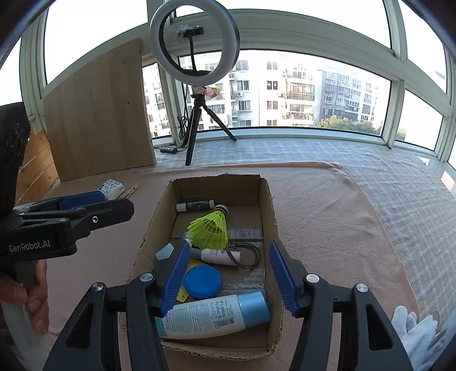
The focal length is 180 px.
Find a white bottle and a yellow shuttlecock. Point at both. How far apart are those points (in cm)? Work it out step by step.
White bottle: at (209, 255), depth: about 23.2 cm
Yellow shuttlecock: at (206, 232), depth: about 24.7 cm
Gap across the image: about 3.1 cm
Depth gap = 24.7 - 23.2 = 1.5 cm
Straight-line distance = sqrt(gap across the image^2 + depth gap^2) = sqrt(3.1^2 + 1.5^2) = 3.4 cm
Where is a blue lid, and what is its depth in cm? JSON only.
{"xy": [203, 280], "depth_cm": 20.6}
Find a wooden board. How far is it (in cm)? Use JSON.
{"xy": [97, 126], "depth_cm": 42.0}
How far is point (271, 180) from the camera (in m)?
0.384
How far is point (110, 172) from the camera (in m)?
0.503
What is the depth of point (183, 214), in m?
0.318
